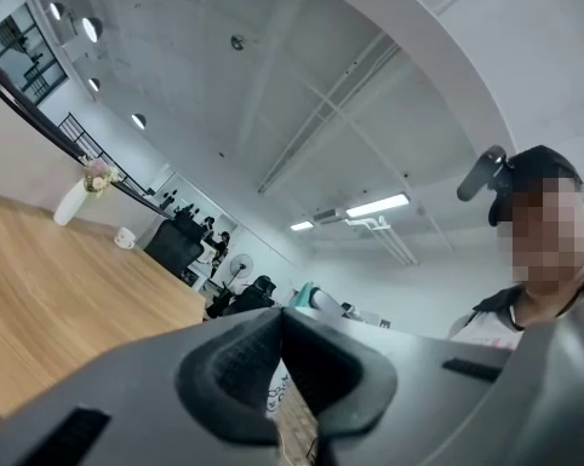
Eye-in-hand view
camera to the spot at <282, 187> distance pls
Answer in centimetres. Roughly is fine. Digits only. 486
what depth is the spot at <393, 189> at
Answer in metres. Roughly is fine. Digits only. 2.87
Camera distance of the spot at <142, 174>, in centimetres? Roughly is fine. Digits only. 425
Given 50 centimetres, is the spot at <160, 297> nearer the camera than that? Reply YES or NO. NO
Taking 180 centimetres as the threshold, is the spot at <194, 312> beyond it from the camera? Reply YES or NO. NO
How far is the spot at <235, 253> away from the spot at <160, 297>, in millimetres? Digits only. 4523
